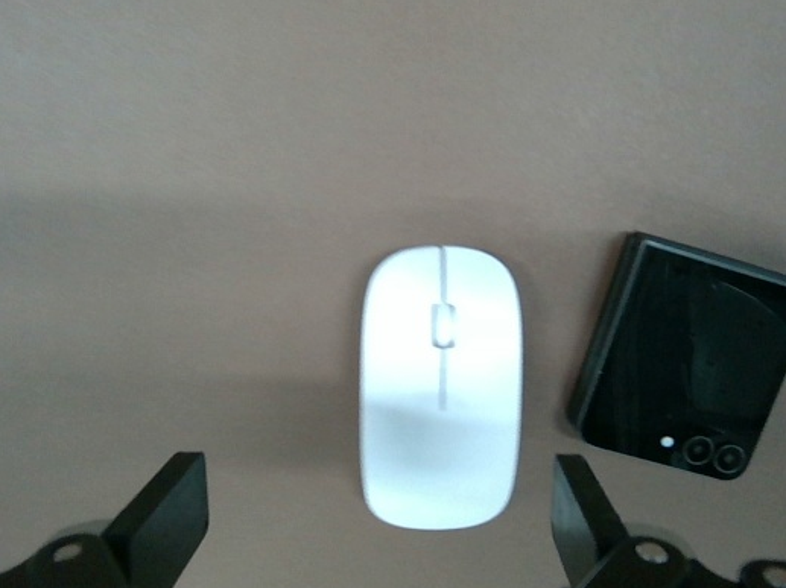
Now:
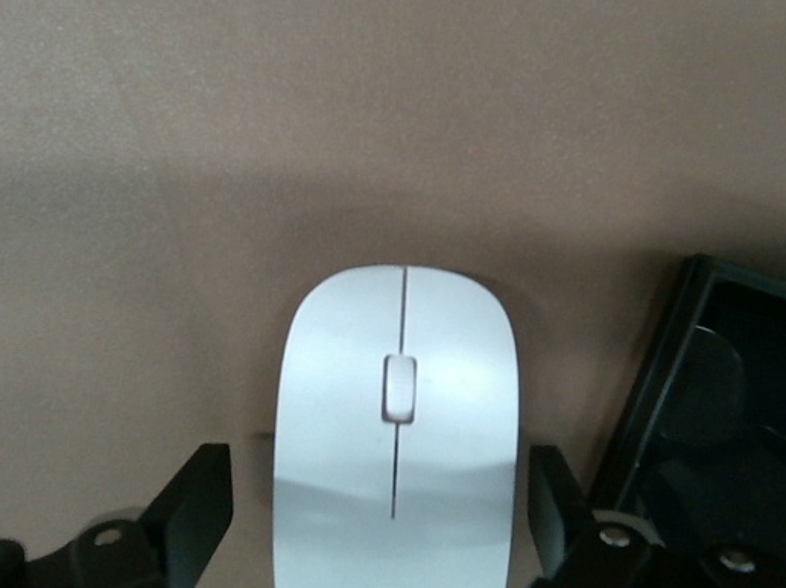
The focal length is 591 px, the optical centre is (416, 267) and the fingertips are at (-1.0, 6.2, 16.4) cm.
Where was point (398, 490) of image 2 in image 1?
[445, 392]
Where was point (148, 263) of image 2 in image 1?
[246, 252]
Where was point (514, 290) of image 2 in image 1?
[514, 261]
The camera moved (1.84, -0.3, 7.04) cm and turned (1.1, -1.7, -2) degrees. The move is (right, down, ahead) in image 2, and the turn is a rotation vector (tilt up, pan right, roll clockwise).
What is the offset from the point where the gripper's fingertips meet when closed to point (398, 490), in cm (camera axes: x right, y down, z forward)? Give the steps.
Same point in image 1: (445, 392)
Lens distortion: small
Corrected for the turn = (445, 392) rotated by (-1.1, 1.7, 2) degrees = (458, 405)
Disparity in y = 405 - 490 = -85 px
Pixels from centre = 405 - 267 = 138 px
Depth = (focal length * move down - pixels from centre * move ahead) / disparity = (591 * (-0.3) - 138 * 7.04) / (-85) = (-177.3 - 971.52) / (-85) = -1148.82 / (-85) = 13.5 cm
Right of the camera = (x - centre x) * depth / focal length = (398 - 416) * 13.5 / 591 = -0.4 cm
Down from the camera = (y - centre y) * depth / focal length = (490 - 267) * 13.5 / 591 = 5.1 cm
From the fingertips = (right, down, depth) - fingertips = (-0.4, 5.1, 13.5) - (-1.0, 6.2, 16.4) = (0.6, -1.1, -2.9) cm
Between the fingers? maybe
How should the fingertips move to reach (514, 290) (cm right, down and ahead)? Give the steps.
Same point in image 1: (514, 261)
Lens distortion: small
Corrected for the turn = (514, 261) rotated by (-1.1, 1.7, 2) degrees = (532, 276)
Disparity in x = 532 - 514 = 18 px
Pixels from centre = 532 - 416 = 116 px
Depth = (focal length * move right - pixels from centre * move ahead) / disparity = (591 * 1.84 - 116 * 7.04) / 18 = (1087.44 - 816.64) / 18 = 270.8 / 18 = 15.0 cm
Right of the camera = (x - centre x) * depth / focal length = (514 - 416) * 15.0 / 591 = 2.5 cm
Down from the camera = (y - centre y) * depth / focal length = (290 - 267) * 15.0 / 591 = 0.6 cm
From the fingertips = (right, down, depth) - fingertips = (2.5, 0.6, 15.0) - (-1.0, 6.2, 16.4) = (3.5, -5.6, -1.4) cm
Between the fingers? no
